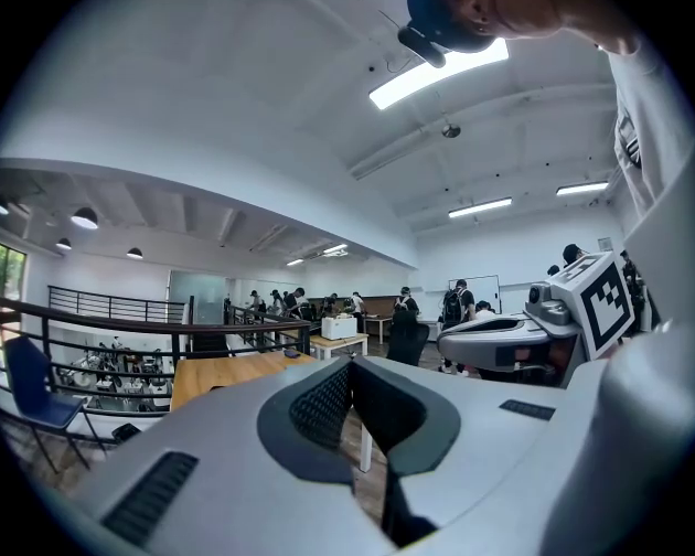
Depth to the spot at pixel (300, 349), please. Use feet. Round it. Answer in JSON.
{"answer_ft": 6}
So is the table near (215, 375) further from the camera than 5 ft, would you say? Answer in JSON.
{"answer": false}
How distant is the spot at pixel (224, 181) from the spot at pixel (376, 393), in feet? Round it. Answer in JSON.
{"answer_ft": 6}
Distance of the spot at pixel (355, 143) from the lens, in feet? Round it. Answer in JSON.
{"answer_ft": 7}
In this picture, how far from the camera is the spot at pixel (365, 234), in feet? Round it. Answer in JSON.
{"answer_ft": 9}
For the spot at pixel (224, 181) and the spot at pixel (376, 393), which is farther from the camera? Answer in JSON.
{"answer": "spot at pixel (224, 181)"}
Quick one: depth of the spot at pixel (432, 211), in feet? Round it. Answer in JSON.
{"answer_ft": 11}
